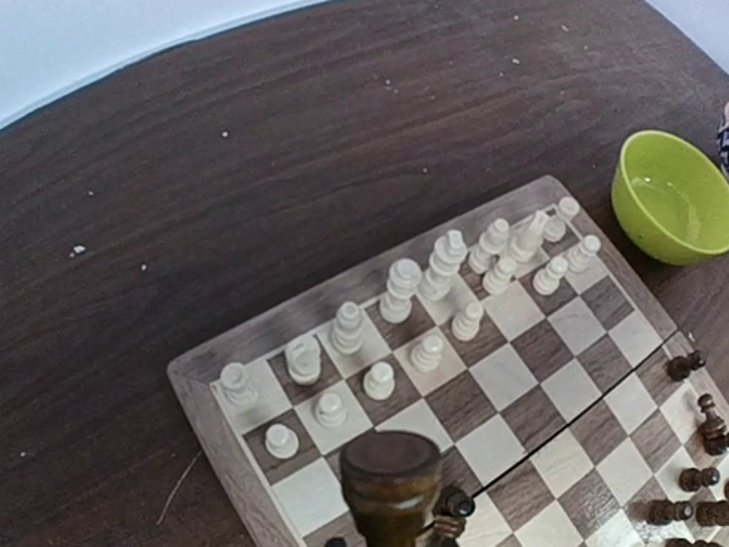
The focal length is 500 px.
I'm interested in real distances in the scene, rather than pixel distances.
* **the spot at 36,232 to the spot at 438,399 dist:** 30 cm
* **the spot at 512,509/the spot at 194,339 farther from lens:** The spot at 194,339
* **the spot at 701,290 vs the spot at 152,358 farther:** The spot at 701,290
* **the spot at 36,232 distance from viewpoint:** 32 cm
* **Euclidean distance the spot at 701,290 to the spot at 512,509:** 25 cm
